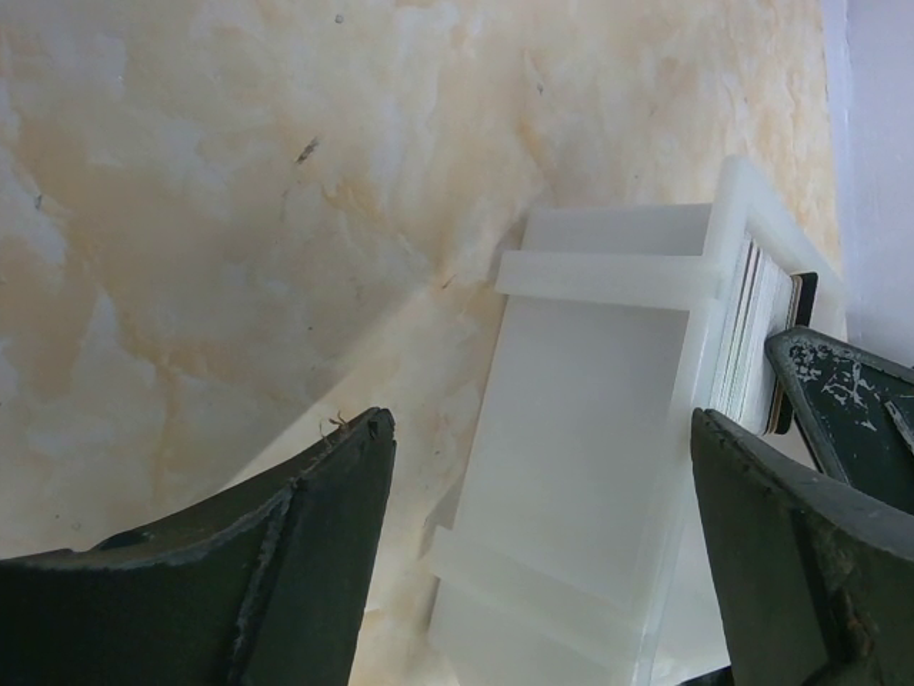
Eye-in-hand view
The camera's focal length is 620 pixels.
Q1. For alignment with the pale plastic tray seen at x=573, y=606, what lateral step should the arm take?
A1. Right by 0.008 m.

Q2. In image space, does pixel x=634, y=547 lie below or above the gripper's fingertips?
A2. Below.

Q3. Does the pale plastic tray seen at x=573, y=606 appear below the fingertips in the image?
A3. Yes.

